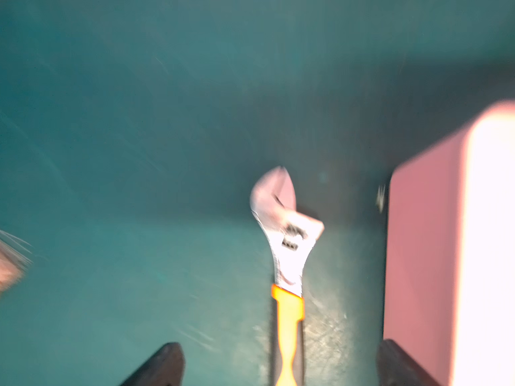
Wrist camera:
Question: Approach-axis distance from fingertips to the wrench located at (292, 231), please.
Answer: 8.7cm.

